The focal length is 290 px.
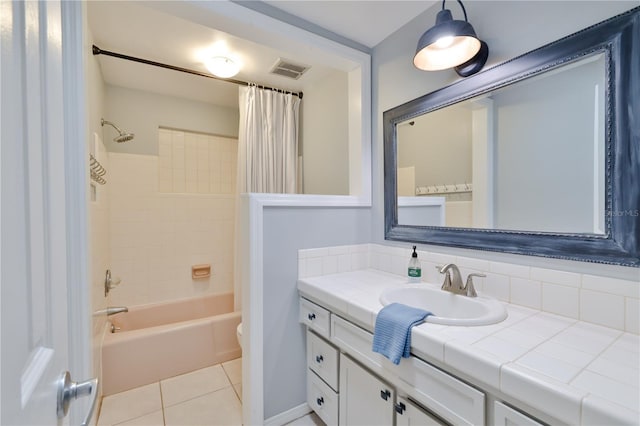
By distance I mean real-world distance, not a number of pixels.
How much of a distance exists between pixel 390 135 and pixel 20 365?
73.6 inches

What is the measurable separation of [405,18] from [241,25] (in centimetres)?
96

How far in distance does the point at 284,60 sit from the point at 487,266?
6.55ft

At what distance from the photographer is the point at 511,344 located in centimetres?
91

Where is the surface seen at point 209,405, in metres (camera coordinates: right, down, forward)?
(-0.75, 1.31, 1.95)

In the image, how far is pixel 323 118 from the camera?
8.53 ft

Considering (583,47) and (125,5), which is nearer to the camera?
(583,47)

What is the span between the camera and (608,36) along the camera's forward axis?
39.5 inches

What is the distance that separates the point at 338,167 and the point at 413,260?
3.64 feet

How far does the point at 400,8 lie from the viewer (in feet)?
5.35

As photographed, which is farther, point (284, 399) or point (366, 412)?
point (284, 399)

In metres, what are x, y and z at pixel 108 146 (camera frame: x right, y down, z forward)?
(-1.97, -0.62, 2.66)

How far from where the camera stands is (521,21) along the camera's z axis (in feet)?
4.08

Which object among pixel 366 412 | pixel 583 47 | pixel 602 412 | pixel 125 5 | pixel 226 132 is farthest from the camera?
pixel 226 132

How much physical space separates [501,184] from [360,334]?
0.96 meters

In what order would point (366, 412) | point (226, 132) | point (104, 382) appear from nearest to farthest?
point (366, 412) → point (104, 382) → point (226, 132)

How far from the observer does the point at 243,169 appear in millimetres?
2590

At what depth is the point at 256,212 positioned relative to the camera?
5.28 feet

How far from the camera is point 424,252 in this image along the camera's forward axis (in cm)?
167

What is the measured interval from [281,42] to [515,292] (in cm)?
182

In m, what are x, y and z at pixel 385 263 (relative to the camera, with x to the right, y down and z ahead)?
(0.44, 0.34, 1.92)

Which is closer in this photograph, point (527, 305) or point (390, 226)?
point (527, 305)

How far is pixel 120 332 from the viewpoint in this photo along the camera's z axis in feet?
8.09
